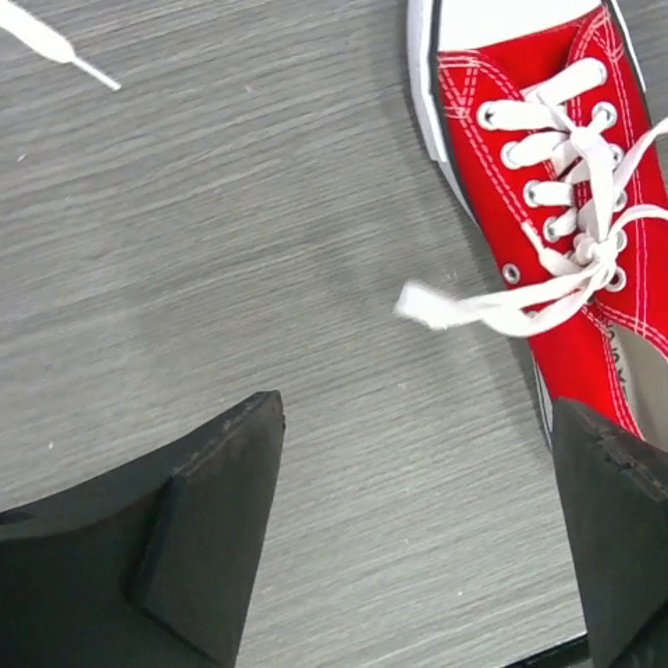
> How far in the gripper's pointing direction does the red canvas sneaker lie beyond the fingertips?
13.3 centimetres
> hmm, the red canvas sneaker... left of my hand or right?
right
